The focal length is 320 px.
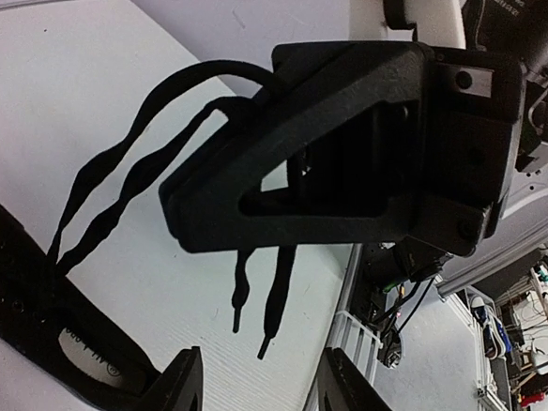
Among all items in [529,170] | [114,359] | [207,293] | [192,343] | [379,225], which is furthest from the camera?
[207,293]

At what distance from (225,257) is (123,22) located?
1.580ft

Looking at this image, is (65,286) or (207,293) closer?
(65,286)

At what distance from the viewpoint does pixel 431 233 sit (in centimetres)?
10.1

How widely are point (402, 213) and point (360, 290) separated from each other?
408 millimetres

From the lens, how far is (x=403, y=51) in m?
0.077

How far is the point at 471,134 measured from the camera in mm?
86

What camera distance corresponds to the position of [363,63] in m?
0.078

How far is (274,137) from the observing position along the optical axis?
0.234 ft

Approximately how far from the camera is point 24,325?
0.517 ft

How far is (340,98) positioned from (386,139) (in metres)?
0.027

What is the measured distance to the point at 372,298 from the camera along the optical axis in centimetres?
47.2

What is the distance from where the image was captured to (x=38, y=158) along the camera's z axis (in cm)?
27.0

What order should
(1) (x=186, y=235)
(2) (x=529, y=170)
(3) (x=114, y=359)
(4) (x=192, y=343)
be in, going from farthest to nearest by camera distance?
(4) (x=192, y=343)
(3) (x=114, y=359)
(2) (x=529, y=170)
(1) (x=186, y=235)

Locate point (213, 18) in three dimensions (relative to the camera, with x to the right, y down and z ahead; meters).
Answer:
(-0.120, -0.375, 0.557)

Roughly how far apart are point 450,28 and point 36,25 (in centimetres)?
54.7

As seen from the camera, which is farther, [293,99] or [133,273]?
[133,273]

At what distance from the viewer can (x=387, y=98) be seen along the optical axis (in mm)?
80

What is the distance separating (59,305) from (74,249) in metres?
0.084

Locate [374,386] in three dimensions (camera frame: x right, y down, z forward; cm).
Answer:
(14.3, 25.5, 38.7)

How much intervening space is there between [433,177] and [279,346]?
306mm

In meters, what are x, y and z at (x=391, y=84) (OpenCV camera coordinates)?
(0.032, -0.032, 0.078)
